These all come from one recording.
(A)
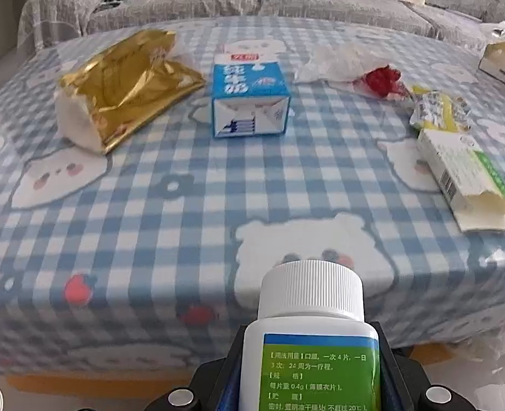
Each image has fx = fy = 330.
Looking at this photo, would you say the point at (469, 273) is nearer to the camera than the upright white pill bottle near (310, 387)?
no
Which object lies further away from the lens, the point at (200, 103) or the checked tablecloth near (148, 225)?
the point at (200, 103)
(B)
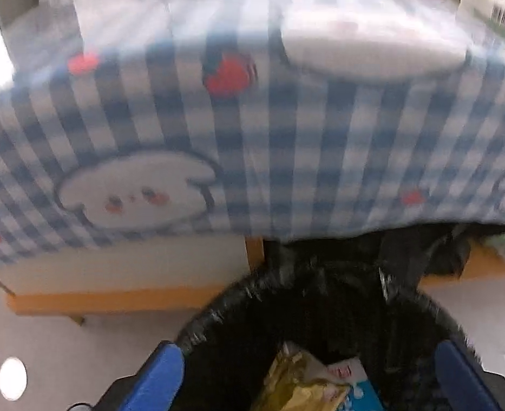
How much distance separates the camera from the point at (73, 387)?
roughly 478 mm
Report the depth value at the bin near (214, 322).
roughly 267 mm
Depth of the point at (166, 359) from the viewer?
roughly 98 mm
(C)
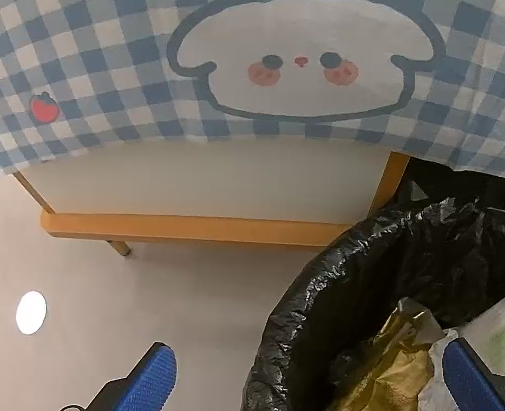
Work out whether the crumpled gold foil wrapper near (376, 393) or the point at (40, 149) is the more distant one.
the crumpled gold foil wrapper near (376, 393)
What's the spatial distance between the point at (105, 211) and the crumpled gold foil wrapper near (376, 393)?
roughly 347 mm
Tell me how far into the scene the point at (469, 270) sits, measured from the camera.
roughly 225 mm
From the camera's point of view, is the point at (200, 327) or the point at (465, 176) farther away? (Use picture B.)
the point at (200, 327)
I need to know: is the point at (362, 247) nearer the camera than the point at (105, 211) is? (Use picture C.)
yes
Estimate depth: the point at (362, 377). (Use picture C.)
roughly 241 mm
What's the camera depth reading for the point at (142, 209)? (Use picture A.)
roughly 232 mm
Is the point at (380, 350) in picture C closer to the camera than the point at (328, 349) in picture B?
yes
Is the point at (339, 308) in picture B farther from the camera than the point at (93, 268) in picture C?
no
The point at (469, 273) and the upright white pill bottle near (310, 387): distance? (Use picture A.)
roughly 185 mm
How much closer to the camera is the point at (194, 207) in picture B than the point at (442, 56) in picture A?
301 mm
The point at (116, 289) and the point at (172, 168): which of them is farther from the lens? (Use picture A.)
the point at (172, 168)
